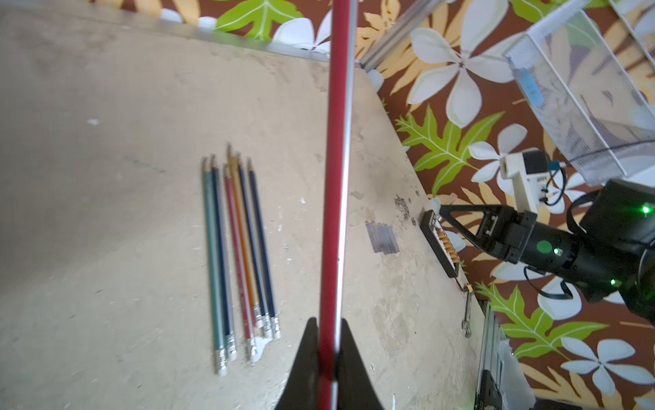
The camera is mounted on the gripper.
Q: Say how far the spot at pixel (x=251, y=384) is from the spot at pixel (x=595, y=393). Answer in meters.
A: 0.872 m or so.
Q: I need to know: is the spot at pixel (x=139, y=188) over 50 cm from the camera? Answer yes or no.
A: no
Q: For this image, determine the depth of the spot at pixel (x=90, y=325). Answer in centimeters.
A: Around 15.3 cm.
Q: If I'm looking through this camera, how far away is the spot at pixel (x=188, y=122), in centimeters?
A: That's 24.4 cm.
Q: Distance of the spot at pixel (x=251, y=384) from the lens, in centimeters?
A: 20.4 cm or so.
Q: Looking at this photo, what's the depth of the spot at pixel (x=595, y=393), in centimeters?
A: Its depth is about 56.9 cm.
